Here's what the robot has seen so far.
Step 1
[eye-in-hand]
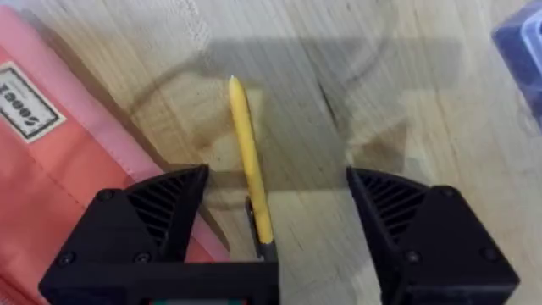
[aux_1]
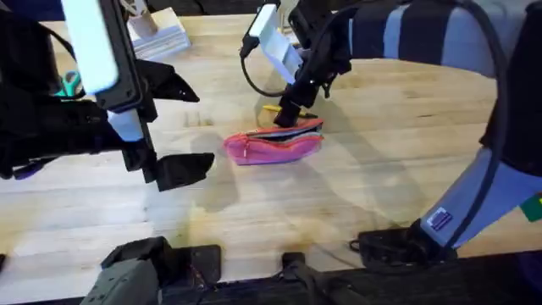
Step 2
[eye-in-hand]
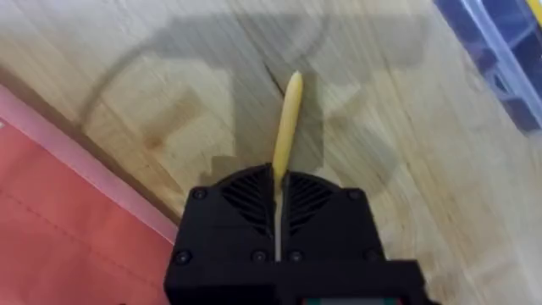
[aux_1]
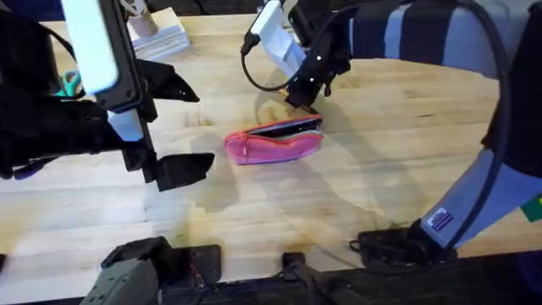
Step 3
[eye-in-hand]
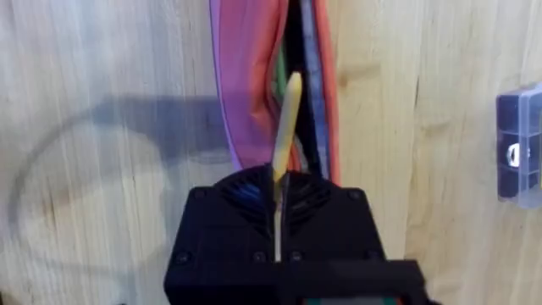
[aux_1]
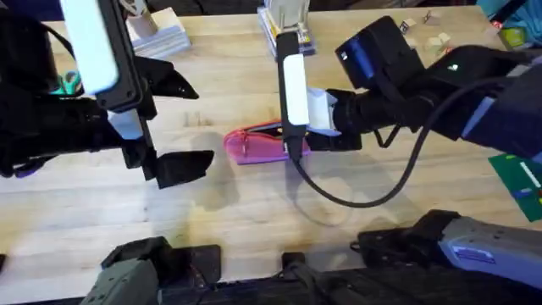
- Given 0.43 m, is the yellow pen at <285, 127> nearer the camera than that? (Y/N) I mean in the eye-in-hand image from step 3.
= Y.
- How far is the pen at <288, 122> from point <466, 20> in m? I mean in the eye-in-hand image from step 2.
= 0.116
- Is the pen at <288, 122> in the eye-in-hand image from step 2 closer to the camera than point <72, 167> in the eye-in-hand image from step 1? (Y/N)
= N.
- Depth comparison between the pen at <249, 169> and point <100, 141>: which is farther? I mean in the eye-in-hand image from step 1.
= pen at <249, 169>
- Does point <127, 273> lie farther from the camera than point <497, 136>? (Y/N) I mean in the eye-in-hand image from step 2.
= N.
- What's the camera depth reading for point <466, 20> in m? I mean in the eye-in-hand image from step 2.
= 0.174
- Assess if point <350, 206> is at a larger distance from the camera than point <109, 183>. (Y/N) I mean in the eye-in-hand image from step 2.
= N.
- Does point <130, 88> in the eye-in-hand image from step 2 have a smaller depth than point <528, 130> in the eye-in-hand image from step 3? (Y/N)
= Y.
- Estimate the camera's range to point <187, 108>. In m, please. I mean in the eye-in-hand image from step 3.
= 0.260
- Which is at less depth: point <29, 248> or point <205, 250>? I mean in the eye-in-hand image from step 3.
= point <205, 250>
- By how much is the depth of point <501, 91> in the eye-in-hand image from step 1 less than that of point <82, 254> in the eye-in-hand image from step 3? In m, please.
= 0.060
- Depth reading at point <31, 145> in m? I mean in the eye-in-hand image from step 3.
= 0.234
